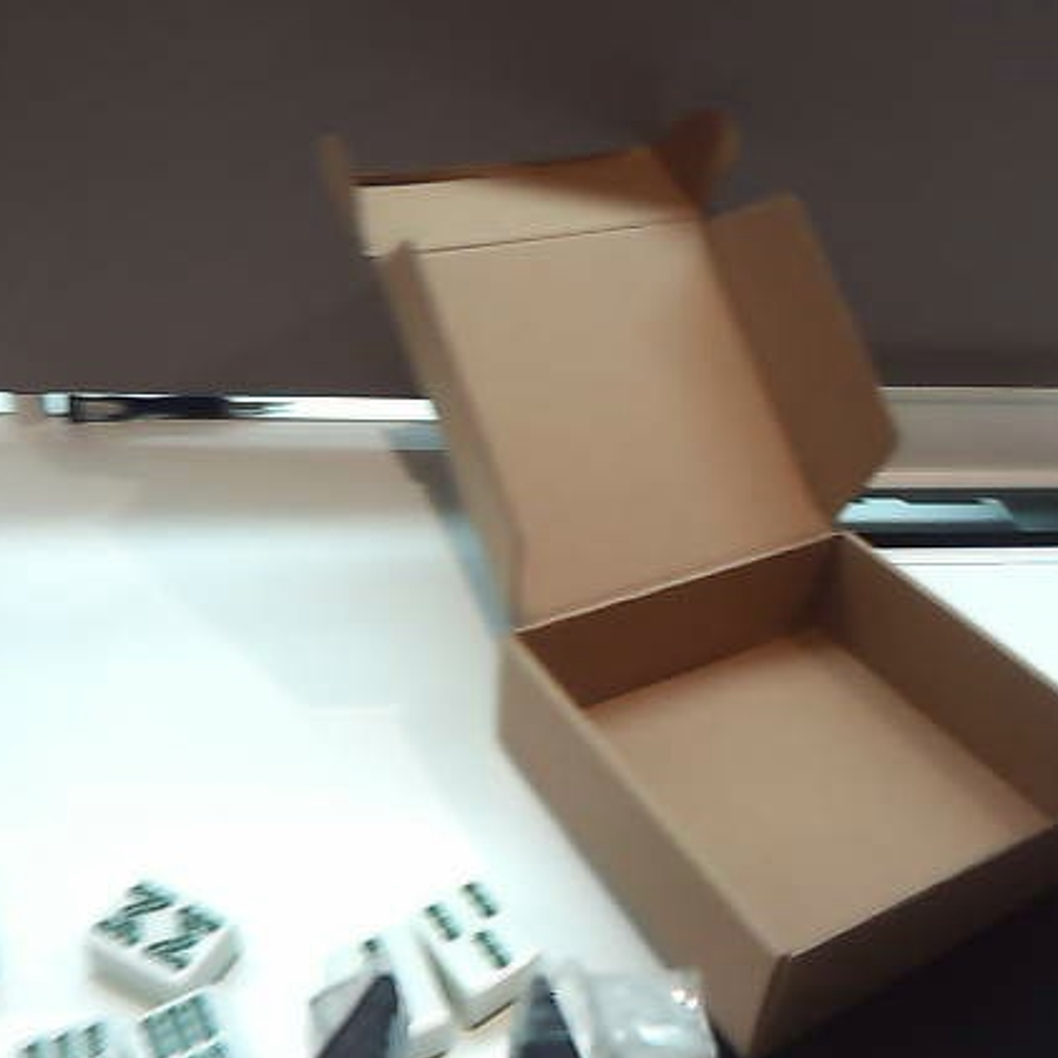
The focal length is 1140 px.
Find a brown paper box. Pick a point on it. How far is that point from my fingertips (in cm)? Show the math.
Where the fingertips would meet: at (460, 1023), depth ~ 9.5 cm
Brown paper box: at (810, 775), depth ~ 52.0 cm
Ahead = object depth - fingertip depth = 52.0 - 9.5 = 42.5 cm
Right of the fingertips ~ 11.8 cm
Down from the fingertips ~ 5.7 cm
Total distance = sqrt(ahead**2 + right**2 + down**2) = sqrt(42.5**2 + 11.8**2 + 5.7**2) = 44.5 cm
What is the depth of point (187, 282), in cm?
65.0
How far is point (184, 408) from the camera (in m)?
0.728
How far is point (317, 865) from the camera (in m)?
0.459
